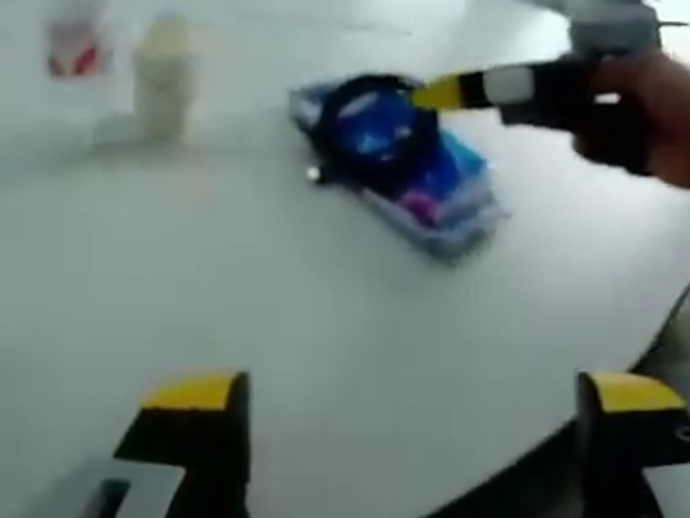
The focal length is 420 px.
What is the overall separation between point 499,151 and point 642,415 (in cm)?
40.3

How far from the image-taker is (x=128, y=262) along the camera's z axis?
230mm

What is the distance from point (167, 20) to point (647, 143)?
1.165 feet

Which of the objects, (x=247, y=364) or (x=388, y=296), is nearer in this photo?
(x=247, y=364)

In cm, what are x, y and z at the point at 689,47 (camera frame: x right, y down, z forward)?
(189.6, -113.6, 149.3)

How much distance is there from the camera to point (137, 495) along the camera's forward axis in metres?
0.062

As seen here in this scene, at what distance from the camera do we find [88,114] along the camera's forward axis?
289 mm

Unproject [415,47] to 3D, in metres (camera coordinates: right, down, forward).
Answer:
(0.099, -0.312, 0.555)

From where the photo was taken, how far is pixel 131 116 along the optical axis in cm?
30.3

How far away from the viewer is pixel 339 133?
325 mm

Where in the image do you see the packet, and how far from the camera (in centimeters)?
(440,186), 30.5 centimeters

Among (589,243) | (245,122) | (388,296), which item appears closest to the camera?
(388,296)

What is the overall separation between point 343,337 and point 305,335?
0.073 feet

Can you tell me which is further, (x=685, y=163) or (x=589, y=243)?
(x=589, y=243)

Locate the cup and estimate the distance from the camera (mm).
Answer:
[163, 69], 239 mm

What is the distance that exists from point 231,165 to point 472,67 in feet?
1.484

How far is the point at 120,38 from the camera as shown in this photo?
36.8 centimetres

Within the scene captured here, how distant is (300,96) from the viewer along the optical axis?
35.3cm

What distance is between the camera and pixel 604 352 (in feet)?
0.936

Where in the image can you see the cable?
[362,128]
